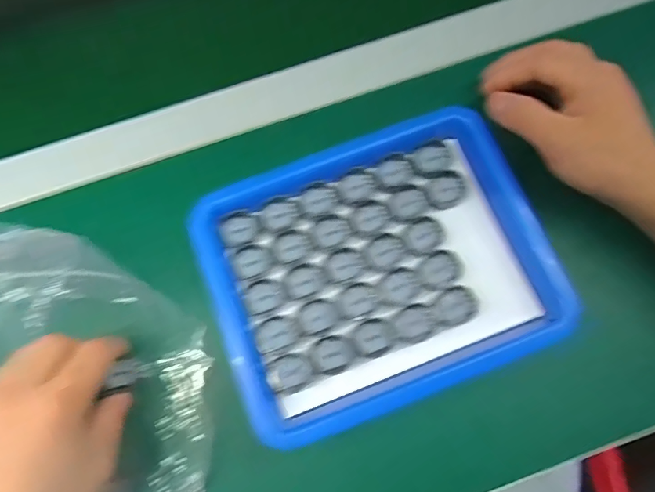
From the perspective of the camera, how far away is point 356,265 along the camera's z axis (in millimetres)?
309

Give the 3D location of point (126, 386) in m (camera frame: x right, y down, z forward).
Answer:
(-0.131, 0.092, 0.293)

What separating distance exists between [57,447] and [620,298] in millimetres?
392

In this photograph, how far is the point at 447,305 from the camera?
0.989 ft

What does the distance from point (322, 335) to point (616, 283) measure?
0.767 feet

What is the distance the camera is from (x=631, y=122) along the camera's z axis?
28.2 centimetres

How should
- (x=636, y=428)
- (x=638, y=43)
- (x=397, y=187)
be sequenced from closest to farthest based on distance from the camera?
(x=638, y=43) → (x=397, y=187) → (x=636, y=428)

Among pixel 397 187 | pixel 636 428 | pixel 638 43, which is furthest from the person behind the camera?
pixel 636 428

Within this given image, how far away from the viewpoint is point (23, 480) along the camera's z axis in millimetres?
209

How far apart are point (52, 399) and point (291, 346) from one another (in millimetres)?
135

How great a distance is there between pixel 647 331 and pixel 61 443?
414 mm

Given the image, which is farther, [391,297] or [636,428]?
[636,428]

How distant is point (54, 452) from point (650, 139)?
373 mm

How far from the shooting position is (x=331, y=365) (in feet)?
0.961

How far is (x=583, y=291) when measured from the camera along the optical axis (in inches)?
14.97

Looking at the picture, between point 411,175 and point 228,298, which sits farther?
point 411,175

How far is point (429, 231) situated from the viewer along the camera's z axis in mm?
312

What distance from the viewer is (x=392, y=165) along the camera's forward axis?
1.067ft

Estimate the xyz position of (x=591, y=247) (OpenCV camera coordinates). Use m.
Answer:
(0.197, 0.001, 0.335)

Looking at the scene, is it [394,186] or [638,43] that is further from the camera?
[394,186]

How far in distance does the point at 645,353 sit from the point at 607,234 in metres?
0.137

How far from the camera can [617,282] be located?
0.345m

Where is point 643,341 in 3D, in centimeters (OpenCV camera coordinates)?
(26.2, 8.0, 37.2)
